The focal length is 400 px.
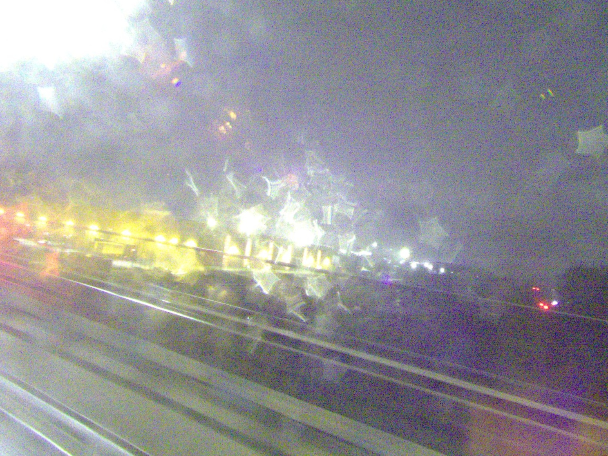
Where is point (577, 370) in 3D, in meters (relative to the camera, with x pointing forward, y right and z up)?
(51.49, 36.33, -18.17)

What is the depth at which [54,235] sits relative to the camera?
9.57 meters

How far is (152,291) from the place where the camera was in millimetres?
7823

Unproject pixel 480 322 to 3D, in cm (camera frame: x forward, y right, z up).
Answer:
(481, 216, -111)

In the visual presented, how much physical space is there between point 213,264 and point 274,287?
54.9 inches

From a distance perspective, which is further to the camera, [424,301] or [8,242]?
[8,242]

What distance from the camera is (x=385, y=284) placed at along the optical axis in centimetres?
542

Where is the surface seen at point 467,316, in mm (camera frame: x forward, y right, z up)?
(4900, 2031, -1066)

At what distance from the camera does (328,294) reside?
19.4 feet

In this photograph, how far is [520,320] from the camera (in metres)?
4.44

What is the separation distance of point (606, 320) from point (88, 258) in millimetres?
9268

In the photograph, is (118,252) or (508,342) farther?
(508,342)

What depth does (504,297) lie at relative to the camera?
4.65 metres

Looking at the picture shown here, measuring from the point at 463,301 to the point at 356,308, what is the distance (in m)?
1.45

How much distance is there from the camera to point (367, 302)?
5.59m

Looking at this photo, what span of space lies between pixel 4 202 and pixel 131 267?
358 cm

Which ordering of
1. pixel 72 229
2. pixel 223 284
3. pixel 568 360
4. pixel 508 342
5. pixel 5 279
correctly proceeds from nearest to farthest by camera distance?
pixel 5 279
pixel 223 284
pixel 72 229
pixel 568 360
pixel 508 342

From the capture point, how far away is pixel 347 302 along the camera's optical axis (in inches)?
225

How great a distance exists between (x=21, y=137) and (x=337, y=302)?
402 inches

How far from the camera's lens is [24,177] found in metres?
11.1

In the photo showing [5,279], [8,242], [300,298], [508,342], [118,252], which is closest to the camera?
[5,279]

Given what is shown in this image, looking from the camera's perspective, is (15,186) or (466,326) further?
(15,186)

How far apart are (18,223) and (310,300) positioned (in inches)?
336
